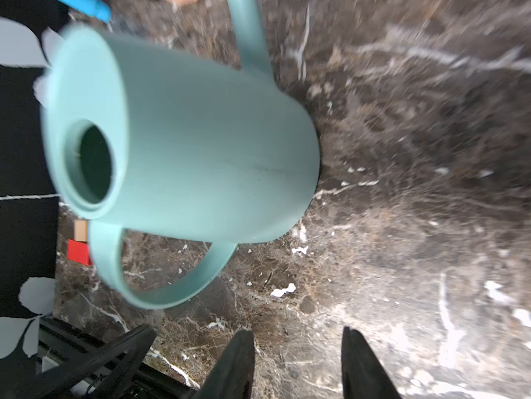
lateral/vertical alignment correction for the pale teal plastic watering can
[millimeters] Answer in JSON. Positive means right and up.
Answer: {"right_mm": -61, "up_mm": 49}
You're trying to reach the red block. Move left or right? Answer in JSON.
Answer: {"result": "left"}
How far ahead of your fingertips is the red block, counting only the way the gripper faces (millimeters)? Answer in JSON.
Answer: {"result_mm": 237}
